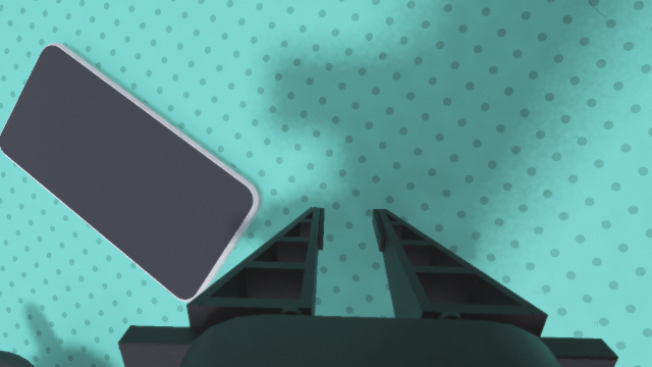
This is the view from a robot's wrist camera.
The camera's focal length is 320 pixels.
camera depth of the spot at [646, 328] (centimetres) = 13.3
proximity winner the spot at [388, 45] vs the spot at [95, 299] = spot at [388, 45]
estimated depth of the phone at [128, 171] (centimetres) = 16.8
